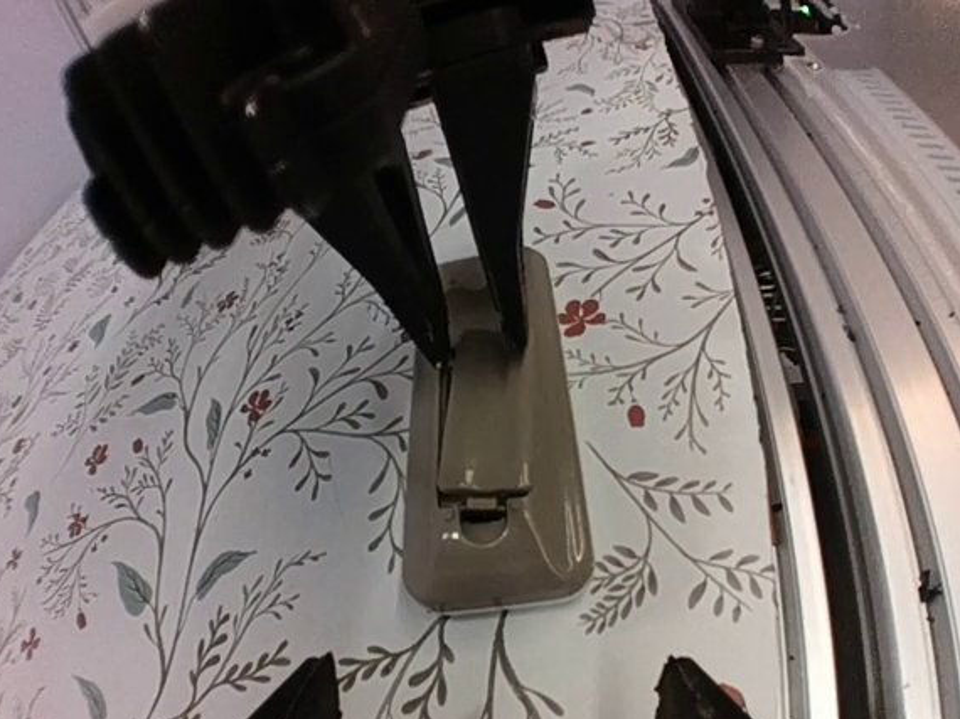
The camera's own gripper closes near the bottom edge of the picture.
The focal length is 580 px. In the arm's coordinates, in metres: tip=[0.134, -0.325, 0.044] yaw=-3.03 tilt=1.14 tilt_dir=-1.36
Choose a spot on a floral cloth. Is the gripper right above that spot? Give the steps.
Floral cloth: pixel (186, 438)
Where the gripper would land: (537, 715)
Error right in the picture ≈ -0.143 m
Error up in the picture ≈ 0.106 m
Picture right, in the arm's axes = (cos(yaw), sin(yaw)) = (cos(-3.03), sin(-3.03)) = (-0.994, -0.111)
Picture up, in the arm's axes = (-sin(yaw), cos(yaw)) = (0.111, -0.994)
Move = error right × picture right + error up × picture up = -0.143 × (-0.994, -0.111) + 0.106 × (0.111, -0.994) = (0.154, -0.089) m
Target = tip + move = (0.134, -0.325) + (0.154, -0.089) = (0.288, -0.414) m
Distance to move = √(0.154² + (-0.089)²) = 0.178 m
Lined up (within 0.02 m)? 0.178 ≥ 0.02, so no
